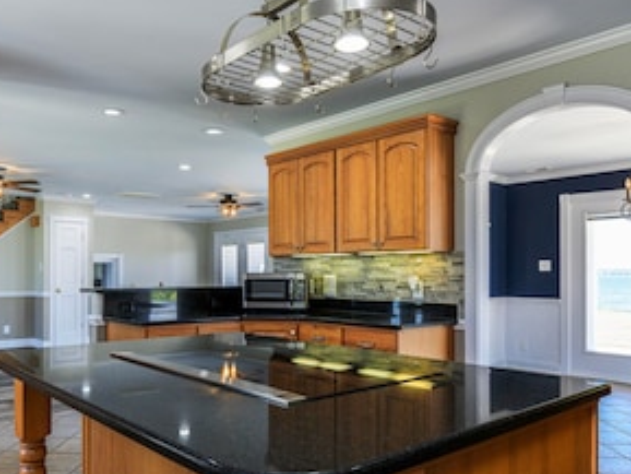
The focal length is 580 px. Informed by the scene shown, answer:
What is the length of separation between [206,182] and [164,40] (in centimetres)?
498

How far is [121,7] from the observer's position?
8.86 feet

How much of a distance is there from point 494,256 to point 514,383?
613 centimetres

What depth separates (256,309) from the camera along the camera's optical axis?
4.90 meters

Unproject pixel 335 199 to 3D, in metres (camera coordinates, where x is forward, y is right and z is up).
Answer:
(4.41, 0.11, 0.26)

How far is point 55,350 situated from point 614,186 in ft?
20.7

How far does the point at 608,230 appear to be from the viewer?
6.82 metres

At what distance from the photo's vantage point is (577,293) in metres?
6.90

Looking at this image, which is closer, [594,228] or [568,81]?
[568,81]

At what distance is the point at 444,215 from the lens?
3.94 metres

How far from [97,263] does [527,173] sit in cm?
733

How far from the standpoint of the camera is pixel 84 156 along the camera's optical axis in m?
6.04

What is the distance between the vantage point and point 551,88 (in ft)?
11.6

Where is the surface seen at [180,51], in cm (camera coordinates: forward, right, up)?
(325, -78, 103)

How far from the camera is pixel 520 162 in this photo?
6.72 m

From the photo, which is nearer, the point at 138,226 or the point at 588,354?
the point at 588,354

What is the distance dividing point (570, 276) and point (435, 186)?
12.4 feet

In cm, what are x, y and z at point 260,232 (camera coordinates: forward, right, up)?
(1137, -115, 5)

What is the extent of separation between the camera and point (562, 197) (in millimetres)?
7121

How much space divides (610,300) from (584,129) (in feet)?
7.79

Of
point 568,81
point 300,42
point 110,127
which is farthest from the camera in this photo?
point 110,127

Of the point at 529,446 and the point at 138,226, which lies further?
the point at 138,226

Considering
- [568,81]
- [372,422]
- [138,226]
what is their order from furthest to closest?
[138,226]
[568,81]
[372,422]
